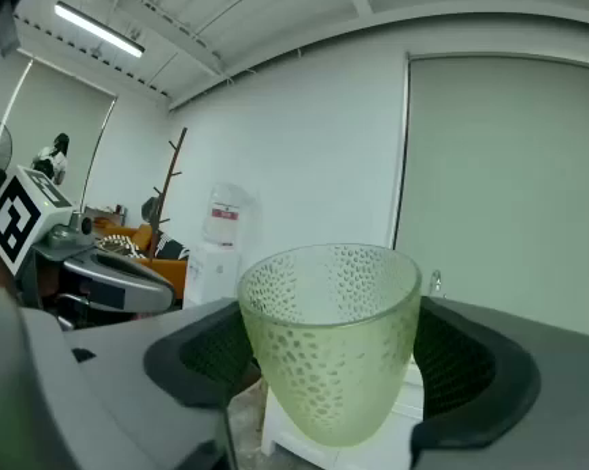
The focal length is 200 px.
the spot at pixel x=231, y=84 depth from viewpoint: 210.7 centimeters
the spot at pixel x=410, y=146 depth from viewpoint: 105.8 centimeters
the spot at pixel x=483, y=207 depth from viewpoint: 81.3 centimeters
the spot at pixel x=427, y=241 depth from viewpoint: 99.4 centimeters
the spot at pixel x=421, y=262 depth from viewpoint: 101.2 centimeters
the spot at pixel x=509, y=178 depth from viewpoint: 71.6 centimeters
